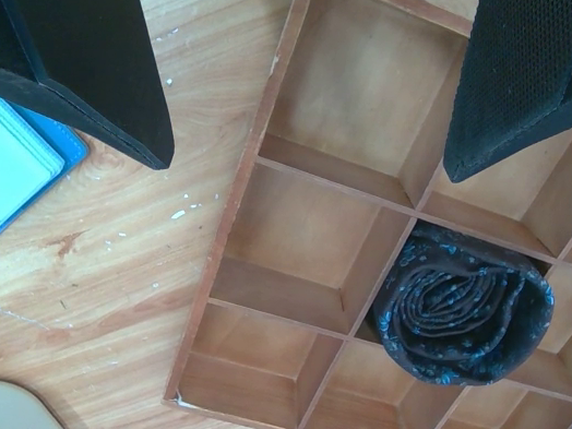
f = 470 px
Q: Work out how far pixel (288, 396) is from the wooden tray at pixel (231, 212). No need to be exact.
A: 6 inches.
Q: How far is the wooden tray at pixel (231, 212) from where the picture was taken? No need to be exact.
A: 9 inches.
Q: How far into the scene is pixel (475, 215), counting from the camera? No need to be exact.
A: 10 inches.
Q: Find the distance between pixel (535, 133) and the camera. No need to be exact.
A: 4 inches.
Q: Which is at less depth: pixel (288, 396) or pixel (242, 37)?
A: Pixel (242, 37).
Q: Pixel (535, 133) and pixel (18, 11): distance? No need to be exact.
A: 4 inches.
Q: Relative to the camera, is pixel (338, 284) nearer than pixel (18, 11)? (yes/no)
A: No.
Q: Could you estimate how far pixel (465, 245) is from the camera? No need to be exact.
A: 9 inches.
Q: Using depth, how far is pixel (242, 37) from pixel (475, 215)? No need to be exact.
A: 6 inches.
